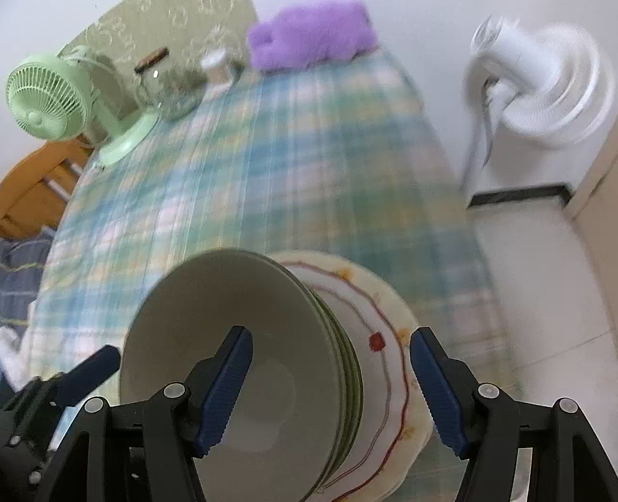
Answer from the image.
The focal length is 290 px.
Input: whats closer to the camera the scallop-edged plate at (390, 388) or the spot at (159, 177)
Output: The scallop-edged plate at (390, 388)
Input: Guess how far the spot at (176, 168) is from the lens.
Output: Approx. 401mm
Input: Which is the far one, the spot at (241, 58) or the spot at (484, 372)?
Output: The spot at (241, 58)
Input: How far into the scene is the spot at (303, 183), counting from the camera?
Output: Approx. 318mm
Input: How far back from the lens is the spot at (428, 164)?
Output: Approx. 288mm
